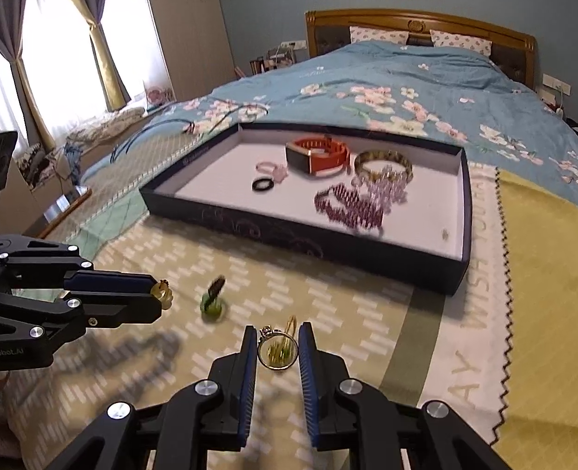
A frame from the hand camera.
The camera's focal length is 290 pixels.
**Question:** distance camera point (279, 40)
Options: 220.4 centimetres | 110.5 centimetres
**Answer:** 220.4 centimetres

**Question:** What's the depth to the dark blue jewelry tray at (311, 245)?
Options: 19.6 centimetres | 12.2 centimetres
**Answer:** 19.6 centimetres

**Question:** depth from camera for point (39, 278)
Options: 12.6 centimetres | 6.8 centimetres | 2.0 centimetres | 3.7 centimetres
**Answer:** 12.6 centimetres

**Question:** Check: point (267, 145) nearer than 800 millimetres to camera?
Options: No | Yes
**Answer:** Yes

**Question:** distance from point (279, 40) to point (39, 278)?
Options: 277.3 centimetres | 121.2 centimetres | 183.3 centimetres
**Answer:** 277.3 centimetres

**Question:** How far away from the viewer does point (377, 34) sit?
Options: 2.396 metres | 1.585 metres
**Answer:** 1.585 metres

